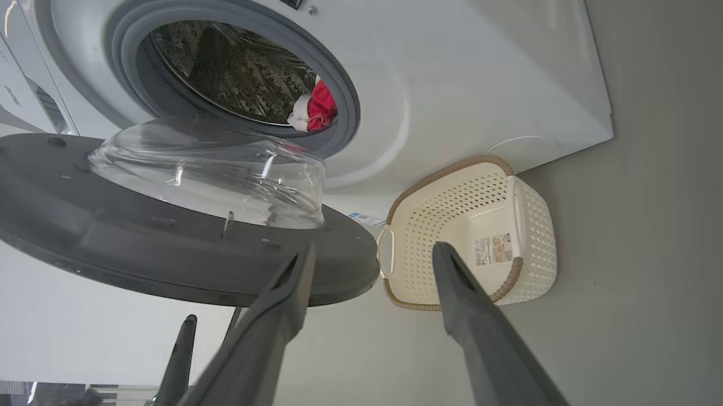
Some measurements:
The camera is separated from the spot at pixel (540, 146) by 45.7 centimeters.
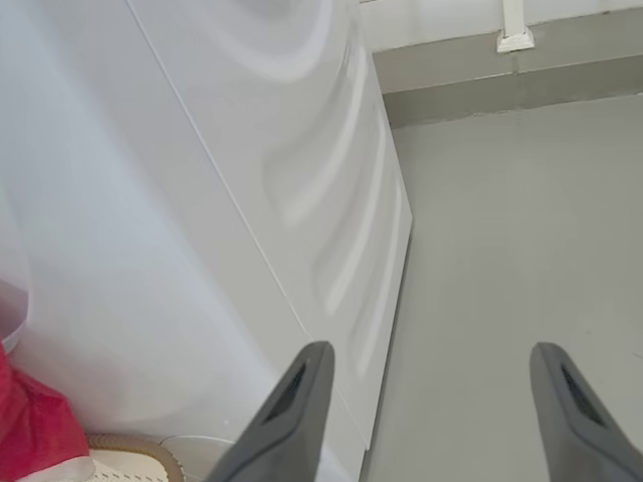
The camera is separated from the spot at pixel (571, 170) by 78.7 centimeters.
